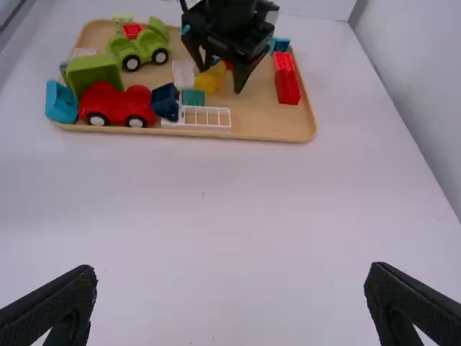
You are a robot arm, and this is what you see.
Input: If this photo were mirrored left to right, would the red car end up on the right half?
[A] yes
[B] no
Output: A
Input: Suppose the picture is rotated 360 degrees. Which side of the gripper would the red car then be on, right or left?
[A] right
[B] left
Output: B
